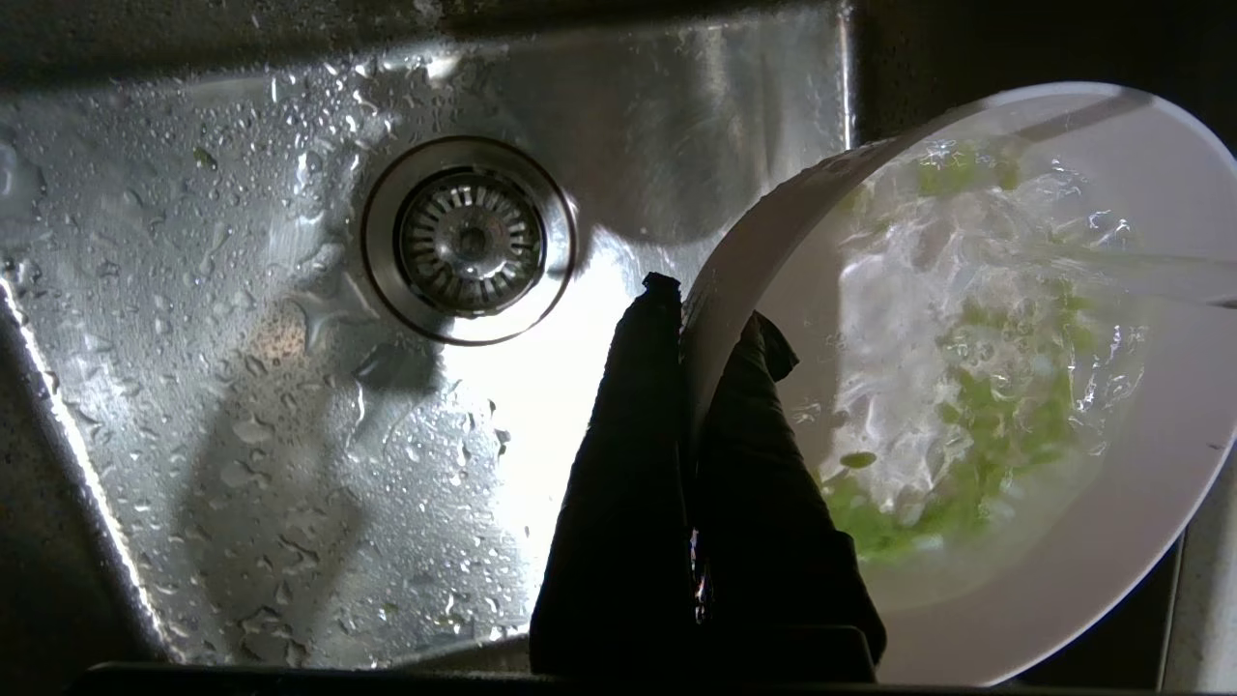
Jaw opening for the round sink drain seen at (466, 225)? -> 12.0 cm
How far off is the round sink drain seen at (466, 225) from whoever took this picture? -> 37.0 cm
